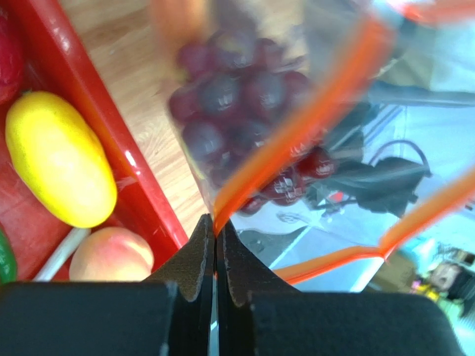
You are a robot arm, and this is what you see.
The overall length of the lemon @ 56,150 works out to 10.2 cm.
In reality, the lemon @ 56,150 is 5.5 cm wide.
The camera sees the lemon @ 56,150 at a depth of 20.5 cm.
